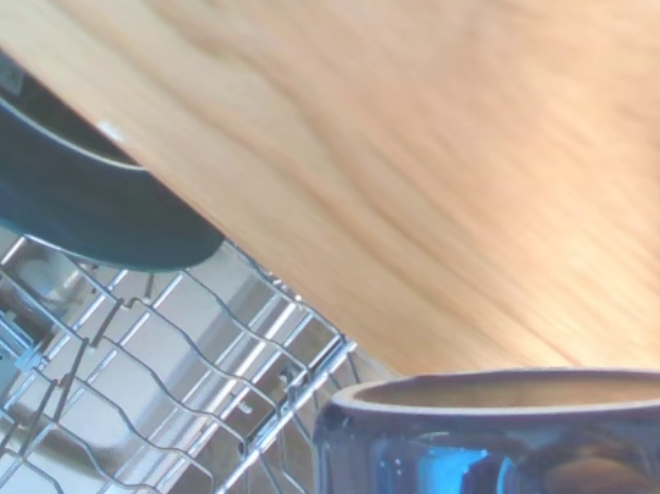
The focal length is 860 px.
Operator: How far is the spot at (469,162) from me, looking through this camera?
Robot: About 0.264 metres.
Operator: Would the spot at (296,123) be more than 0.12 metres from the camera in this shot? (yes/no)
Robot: Yes.
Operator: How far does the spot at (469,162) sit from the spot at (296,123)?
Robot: About 0.054 metres.
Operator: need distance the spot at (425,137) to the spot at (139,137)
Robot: About 0.083 metres.
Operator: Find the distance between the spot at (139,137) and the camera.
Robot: About 0.253 metres.
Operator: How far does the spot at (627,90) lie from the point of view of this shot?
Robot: About 0.267 metres.
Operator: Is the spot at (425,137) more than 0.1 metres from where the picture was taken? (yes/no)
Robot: Yes.
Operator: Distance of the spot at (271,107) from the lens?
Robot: About 0.255 metres.
